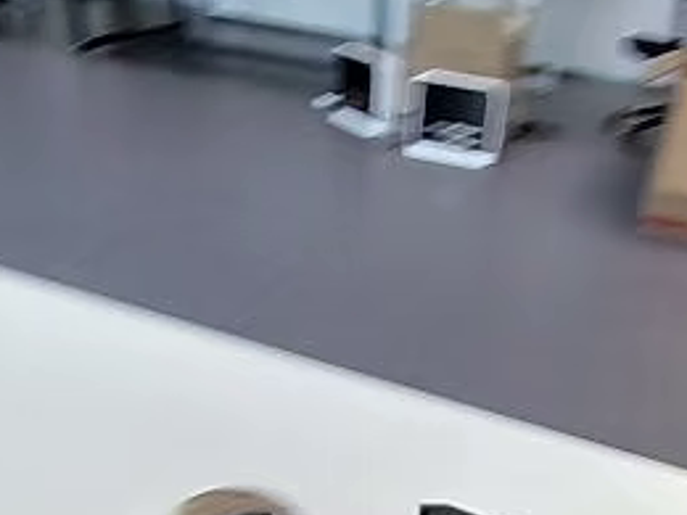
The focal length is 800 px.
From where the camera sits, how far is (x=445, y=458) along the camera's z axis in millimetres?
319

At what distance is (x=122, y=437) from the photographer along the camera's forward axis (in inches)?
12.65

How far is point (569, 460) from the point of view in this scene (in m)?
0.321

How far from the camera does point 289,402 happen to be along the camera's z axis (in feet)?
1.150

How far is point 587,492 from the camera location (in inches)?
11.98

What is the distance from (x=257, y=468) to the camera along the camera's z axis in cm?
30.9

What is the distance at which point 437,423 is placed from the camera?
1.115 ft
